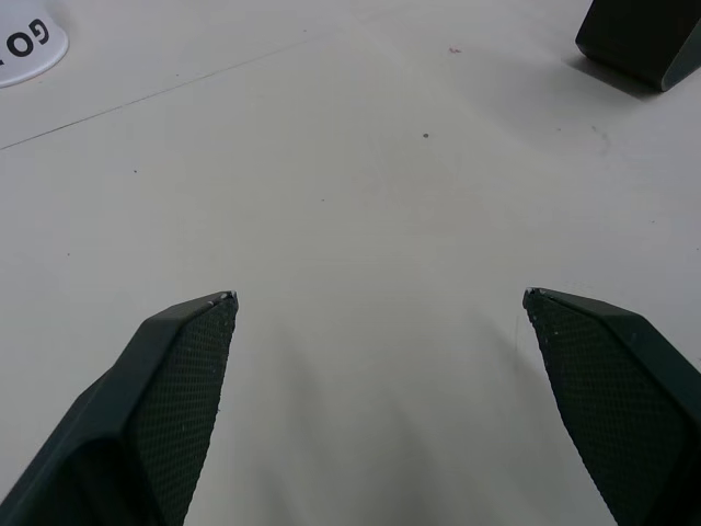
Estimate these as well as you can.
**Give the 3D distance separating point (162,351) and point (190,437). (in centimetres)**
~1.8 cm

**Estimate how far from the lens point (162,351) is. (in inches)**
~2.6 in

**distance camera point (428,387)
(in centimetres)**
~13.5 cm

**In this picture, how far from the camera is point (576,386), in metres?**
~0.082 m

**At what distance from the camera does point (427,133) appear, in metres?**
~0.212 m

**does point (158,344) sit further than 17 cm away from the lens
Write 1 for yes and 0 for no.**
0

